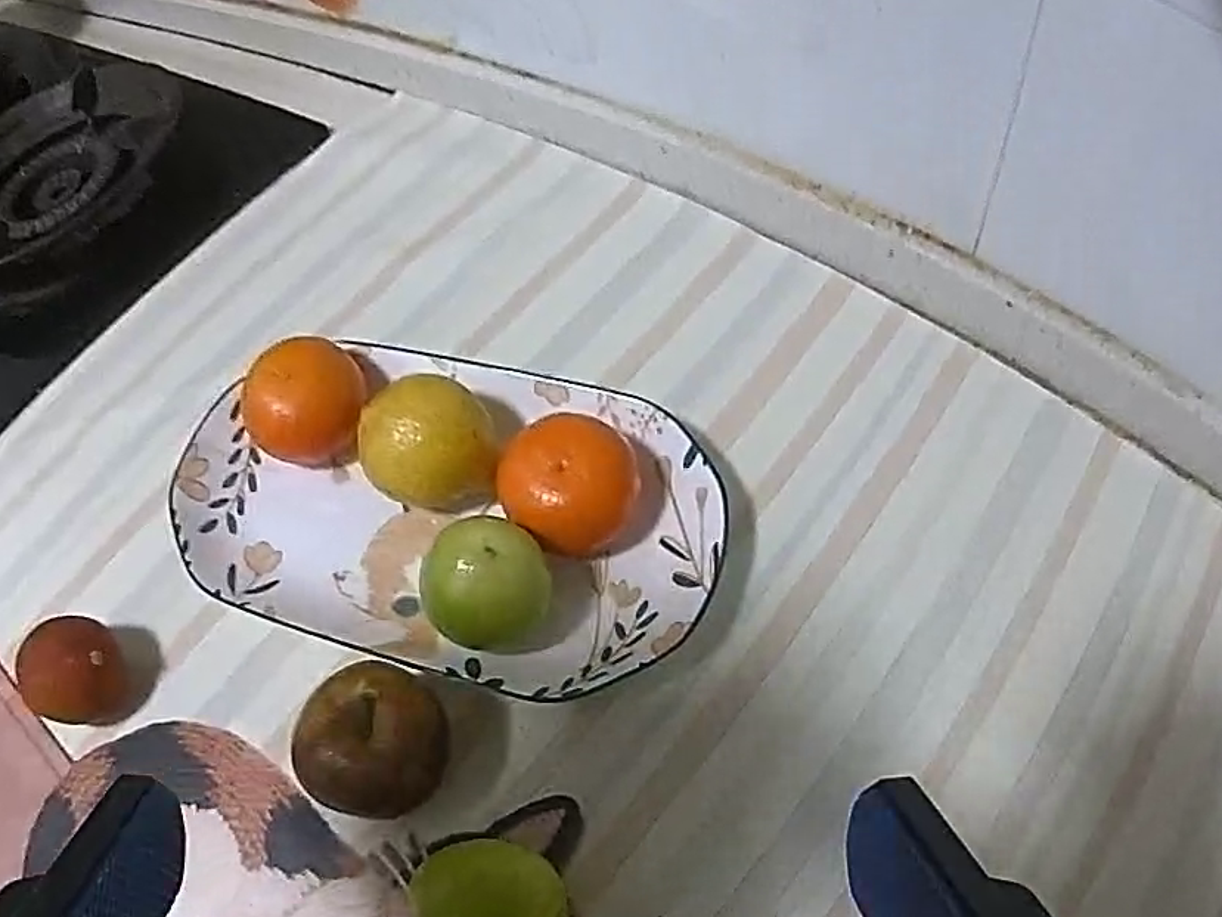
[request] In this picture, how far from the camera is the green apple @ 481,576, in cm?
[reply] 36.1 cm
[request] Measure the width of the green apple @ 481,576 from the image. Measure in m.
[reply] 0.053 m
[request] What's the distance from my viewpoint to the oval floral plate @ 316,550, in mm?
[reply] 445 mm
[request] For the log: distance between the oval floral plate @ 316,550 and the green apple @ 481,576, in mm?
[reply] 119 mm
